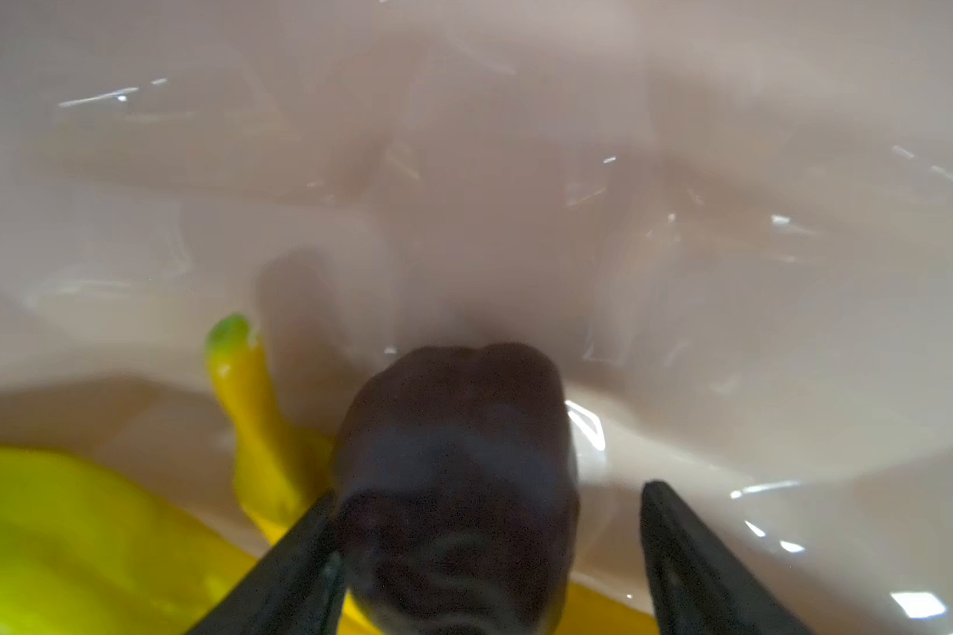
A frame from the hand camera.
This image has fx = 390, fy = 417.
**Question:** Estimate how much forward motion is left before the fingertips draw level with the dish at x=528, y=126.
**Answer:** ~1.4 cm

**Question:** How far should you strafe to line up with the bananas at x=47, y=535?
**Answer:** left by 10.2 cm

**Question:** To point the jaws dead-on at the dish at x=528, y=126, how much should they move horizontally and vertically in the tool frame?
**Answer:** right by 0.8 cm / up by 8.0 cm

